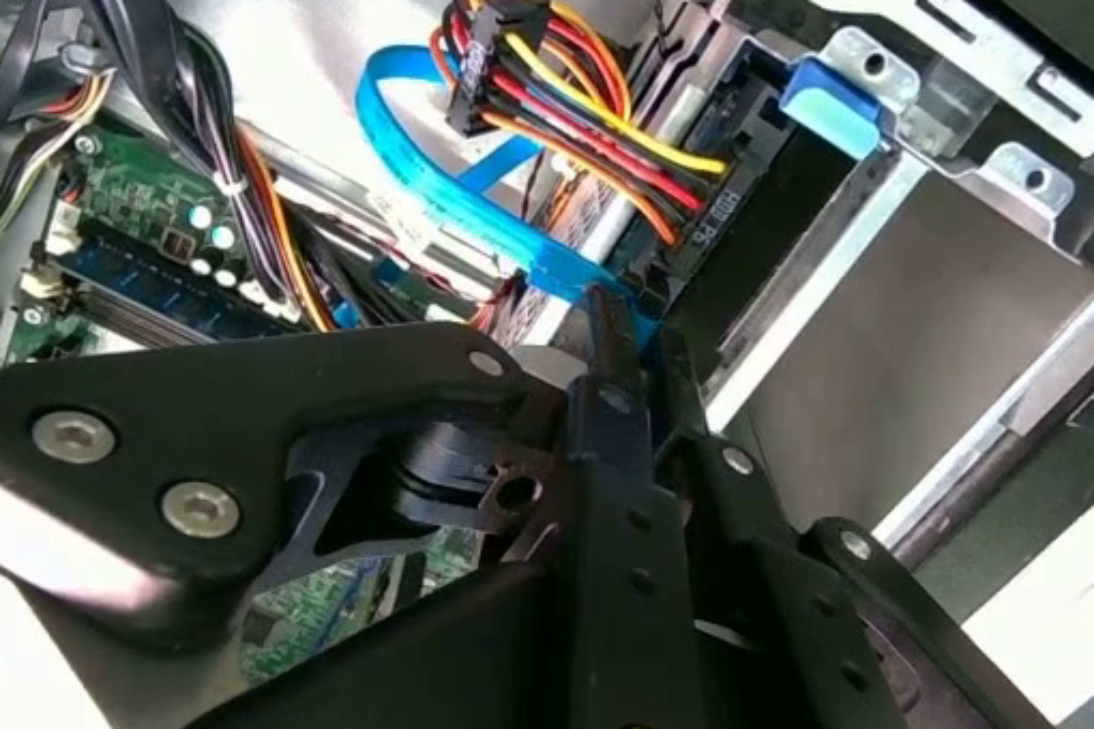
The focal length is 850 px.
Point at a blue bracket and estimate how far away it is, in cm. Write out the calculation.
Position in the image: (833, 108)
Edges: (792, 82), (881, 138)
Apparent size = √((881 - 792)² + (138 - 82)²) = 105 px
True size ≈ 1.7 cm
Depth = focal length · true size / apparent size = 850 · 1.7 / 105 = 13.8 cm
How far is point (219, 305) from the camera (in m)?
0.300
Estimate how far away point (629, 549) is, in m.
0.090
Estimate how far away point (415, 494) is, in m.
0.113
